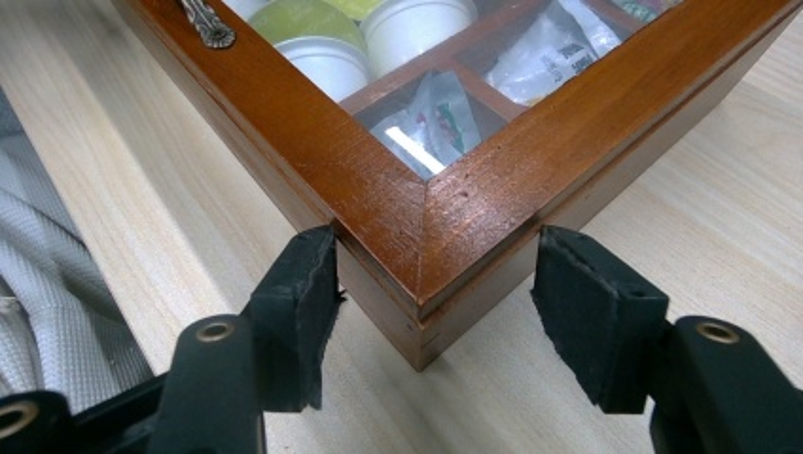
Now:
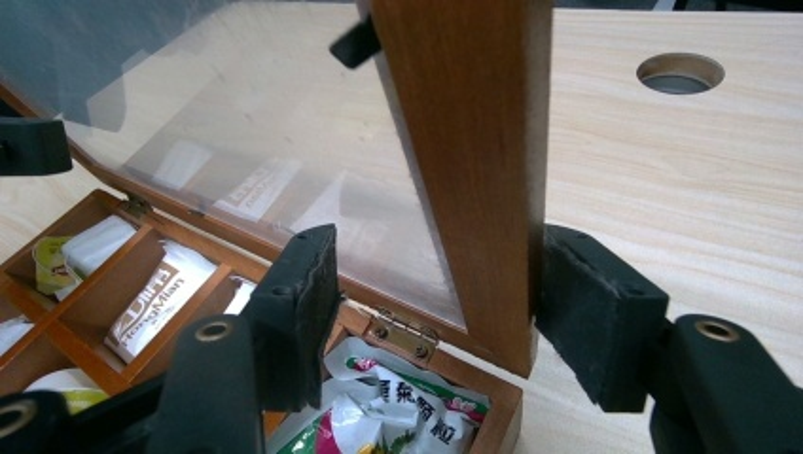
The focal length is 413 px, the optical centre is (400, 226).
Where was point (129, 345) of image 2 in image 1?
out of view
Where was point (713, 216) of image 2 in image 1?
out of view
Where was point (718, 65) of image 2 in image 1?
out of view
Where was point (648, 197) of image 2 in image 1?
out of view
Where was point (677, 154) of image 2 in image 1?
out of view
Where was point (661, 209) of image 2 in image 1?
out of view
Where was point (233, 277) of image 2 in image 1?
out of view
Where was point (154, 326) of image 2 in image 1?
out of view
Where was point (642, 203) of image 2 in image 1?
out of view
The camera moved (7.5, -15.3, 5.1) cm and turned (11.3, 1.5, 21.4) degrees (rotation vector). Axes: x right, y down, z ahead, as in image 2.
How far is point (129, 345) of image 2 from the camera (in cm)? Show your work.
Same point in image 1: out of view, so can't triangulate
Depth ≈ 18.4 cm
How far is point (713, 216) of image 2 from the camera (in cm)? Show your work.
Same point in image 1: out of view, so can't triangulate
Depth ≈ 20.1 cm
